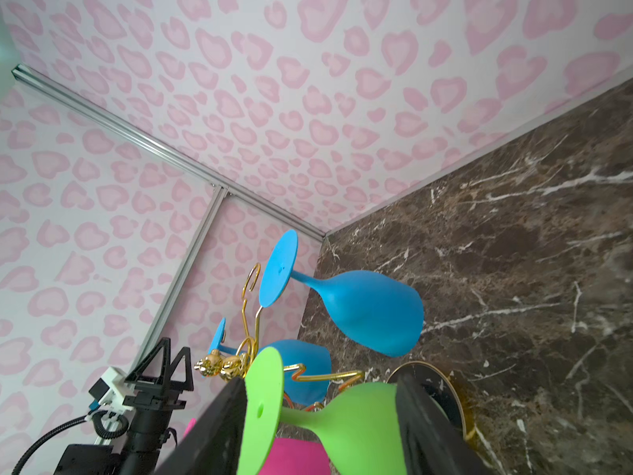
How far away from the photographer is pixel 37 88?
0.715 metres

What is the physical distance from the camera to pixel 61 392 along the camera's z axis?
24.33 inches

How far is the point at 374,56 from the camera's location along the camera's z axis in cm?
44.8

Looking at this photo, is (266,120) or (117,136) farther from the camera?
(117,136)

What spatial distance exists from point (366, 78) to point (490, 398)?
50.2 cm

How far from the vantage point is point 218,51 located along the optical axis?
0.527 meters

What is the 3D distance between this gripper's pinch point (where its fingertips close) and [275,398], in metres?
0.082

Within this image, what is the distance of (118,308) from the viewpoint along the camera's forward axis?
2.309ft

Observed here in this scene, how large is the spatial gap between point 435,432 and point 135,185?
36.75 inches

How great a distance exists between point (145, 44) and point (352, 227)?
64.3 centimetres

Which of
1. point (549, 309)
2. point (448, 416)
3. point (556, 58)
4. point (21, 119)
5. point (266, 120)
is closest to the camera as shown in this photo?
point (549, 309)

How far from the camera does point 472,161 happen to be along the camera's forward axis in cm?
51.6

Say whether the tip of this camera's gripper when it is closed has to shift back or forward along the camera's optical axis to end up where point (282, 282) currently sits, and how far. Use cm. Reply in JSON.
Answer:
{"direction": "forward", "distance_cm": 14.1}

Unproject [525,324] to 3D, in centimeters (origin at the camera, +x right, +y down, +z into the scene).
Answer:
(26.3, 10.2, 33.0)

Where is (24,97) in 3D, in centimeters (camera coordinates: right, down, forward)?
(-76.7, -34.4, 70.7)

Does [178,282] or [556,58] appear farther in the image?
[178,282]

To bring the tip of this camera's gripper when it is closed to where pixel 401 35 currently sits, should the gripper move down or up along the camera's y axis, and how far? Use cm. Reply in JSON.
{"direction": "up", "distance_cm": 34.4}

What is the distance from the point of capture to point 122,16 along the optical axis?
52.3 cm

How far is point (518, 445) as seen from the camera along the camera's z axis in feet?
0.951

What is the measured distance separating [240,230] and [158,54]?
490 mm

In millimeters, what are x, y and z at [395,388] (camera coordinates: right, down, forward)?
(69, 123, 230)

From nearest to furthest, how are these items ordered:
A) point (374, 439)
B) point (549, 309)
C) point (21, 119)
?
point (374, 439) → point (549, 309) → point (21, 119)

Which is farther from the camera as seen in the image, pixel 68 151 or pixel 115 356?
pixel 68 151

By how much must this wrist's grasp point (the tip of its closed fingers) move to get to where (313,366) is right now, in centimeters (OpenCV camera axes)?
(-0.4, 12.3, 28.8)

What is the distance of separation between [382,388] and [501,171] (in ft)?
1.336

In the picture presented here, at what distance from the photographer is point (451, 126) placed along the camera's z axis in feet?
1.682

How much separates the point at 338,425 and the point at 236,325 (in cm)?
70.4
